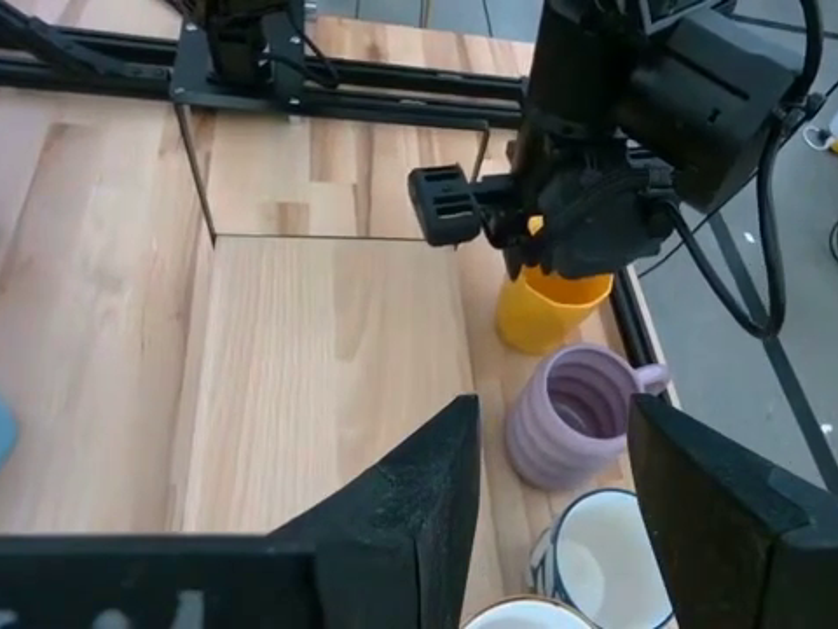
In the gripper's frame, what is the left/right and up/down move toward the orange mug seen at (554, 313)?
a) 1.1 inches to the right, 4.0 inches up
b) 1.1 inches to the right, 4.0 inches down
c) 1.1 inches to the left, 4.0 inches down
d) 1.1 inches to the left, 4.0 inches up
b) 1.1 inches to the right, 4.0 inches down
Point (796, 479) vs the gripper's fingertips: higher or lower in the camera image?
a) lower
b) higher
a) lower
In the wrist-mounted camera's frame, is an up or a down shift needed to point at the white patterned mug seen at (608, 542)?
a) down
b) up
a) down
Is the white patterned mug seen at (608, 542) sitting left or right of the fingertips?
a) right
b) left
a) right
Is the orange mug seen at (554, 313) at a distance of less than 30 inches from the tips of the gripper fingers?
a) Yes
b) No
a) Yes
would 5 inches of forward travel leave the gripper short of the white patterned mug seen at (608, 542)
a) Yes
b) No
a) Yes
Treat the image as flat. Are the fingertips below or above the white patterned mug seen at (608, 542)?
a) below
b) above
b) above
